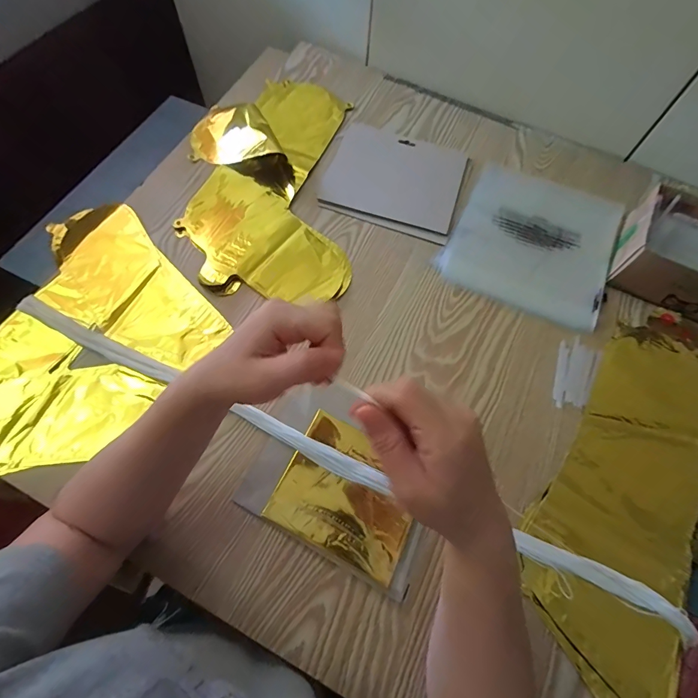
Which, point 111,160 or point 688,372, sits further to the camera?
point 111,160

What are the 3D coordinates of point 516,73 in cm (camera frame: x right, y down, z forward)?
(26.7, -44.0, 62.7)

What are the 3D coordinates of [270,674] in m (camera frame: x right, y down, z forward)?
(-0.064, 0.264, 0.300)

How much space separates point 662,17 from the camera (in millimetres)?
535

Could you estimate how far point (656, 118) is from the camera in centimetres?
60.1

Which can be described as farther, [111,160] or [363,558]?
[111,160]

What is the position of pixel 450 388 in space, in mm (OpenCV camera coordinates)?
(120, 47, 454)

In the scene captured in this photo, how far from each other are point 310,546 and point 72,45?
1041 mm

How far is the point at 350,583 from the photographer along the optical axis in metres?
0.37

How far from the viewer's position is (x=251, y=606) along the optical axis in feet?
1.15

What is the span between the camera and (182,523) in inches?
14.89

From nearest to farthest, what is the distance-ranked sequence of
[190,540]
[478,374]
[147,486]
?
[147,486]
[190,540]
[478,374]

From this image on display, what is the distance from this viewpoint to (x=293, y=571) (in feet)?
1.20

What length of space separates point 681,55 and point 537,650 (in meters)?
0.77

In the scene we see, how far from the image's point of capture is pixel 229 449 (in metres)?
0.41

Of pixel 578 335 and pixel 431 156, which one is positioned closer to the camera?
pixel 578 335

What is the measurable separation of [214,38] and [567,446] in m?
1.06

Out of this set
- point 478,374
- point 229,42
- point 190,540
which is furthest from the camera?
point 229,42

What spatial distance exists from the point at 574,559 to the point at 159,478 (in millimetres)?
398

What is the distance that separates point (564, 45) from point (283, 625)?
84.3cm

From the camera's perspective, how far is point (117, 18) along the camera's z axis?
807mm

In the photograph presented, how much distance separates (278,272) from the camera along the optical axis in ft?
1.65

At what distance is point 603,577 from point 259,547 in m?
0.34
